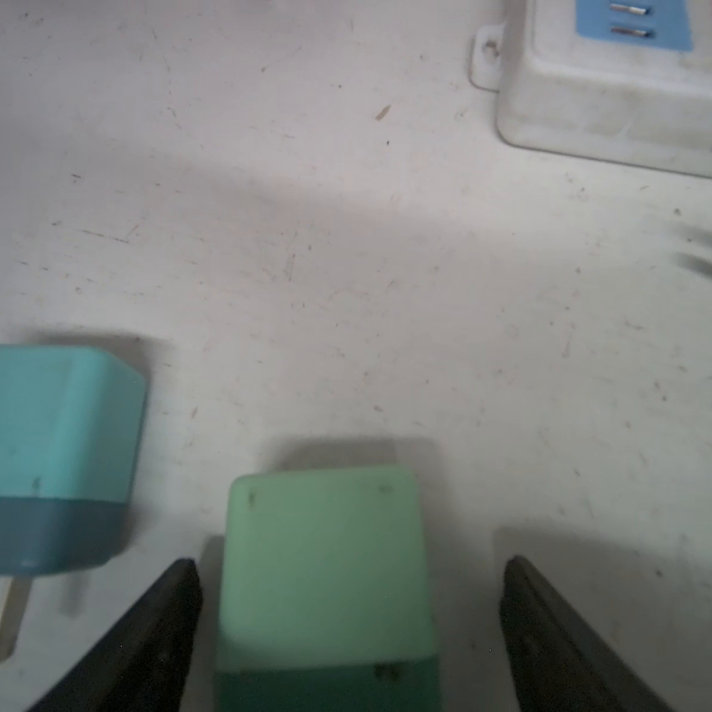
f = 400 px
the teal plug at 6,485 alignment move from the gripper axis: Left: 69mm, then up: 28mm.
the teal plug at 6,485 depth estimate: 81mm.
